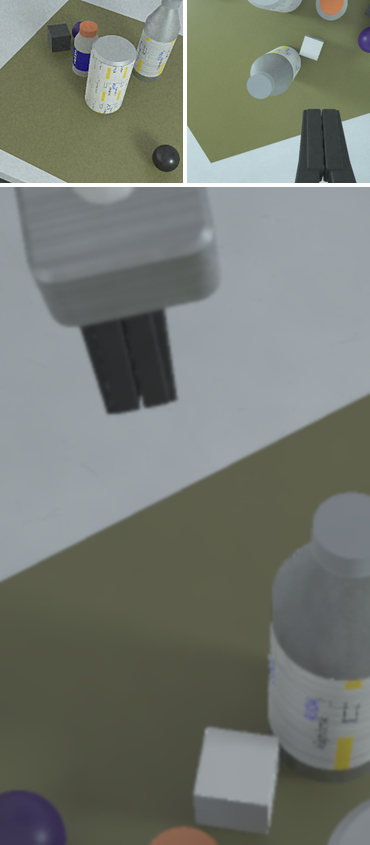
**What is the forward (approach-axis) distance from the jaw tips to the bottle located at x=274, y=72? I need it in mm.**
117 mm

**The gripper needs to line up with the bottle located at x=274, y=72; what side-to-side move does that take? I need it in mm.**
48 mm left

**From this vantage point, how far off is the block located at x=311, y=47? I need it in mm.**
350 mm

